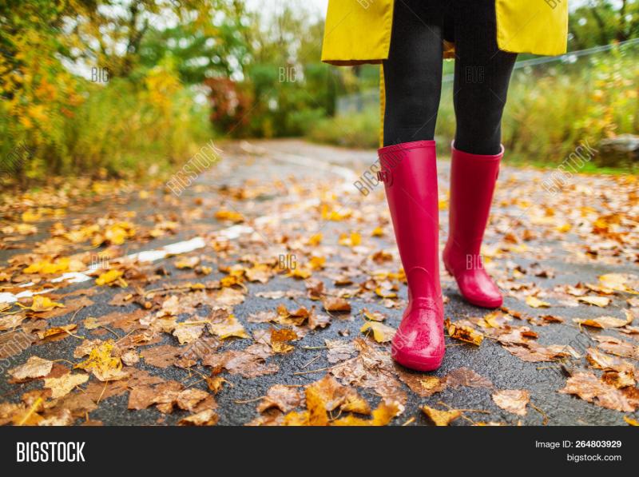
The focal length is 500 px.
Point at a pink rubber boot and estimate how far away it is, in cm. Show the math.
Pixel: (416, 249)
Edge pixels: (408, 142), (424, 369)
Size in the image = √((424 − 408)² + (369 − 142)²) = 228 px
Actual size ≈ 38.1 cm
Depth = focal length × actual size / size in the image = 500 × 38.1 / 228 = 83.6 cm
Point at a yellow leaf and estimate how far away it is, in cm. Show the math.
Pixel: (103, 363)
Edge pixels: (89, 354), (126, 375)
Size in the image = √((126 − 89)² + (375 − 354)²) = 43 px
Actual size ≈ 6.8 cm
Depth = focal length × actual size / size in the image = 500 × 6.8 / 43 = 79.1 cm
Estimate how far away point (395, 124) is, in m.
0.839
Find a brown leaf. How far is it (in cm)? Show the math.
Pixel: (244, 361)
Edge pixels: (202, 360), (279, 367)
Size in the image = √((279 − 202)² + (367 − 360)²) = 77 px
Actual size ≈ 12.6 cm
Depth = focal length × actual size / size in the image = 500 × 12.6 / 77 = 81.8 cm
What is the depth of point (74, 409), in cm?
69.7
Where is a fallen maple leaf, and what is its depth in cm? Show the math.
Pixel: (605, 321)
Edge pixels: (573, 320), (632, 319)
Size in the image = √((632 − 573)² + (320 − 319)²) = 59 px
Actual size ≈ 11.3 cm
Depth = focal length × actual size / size in the image = 500 × 11.3 / 59 = 95.8 cm
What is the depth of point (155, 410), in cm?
70.3
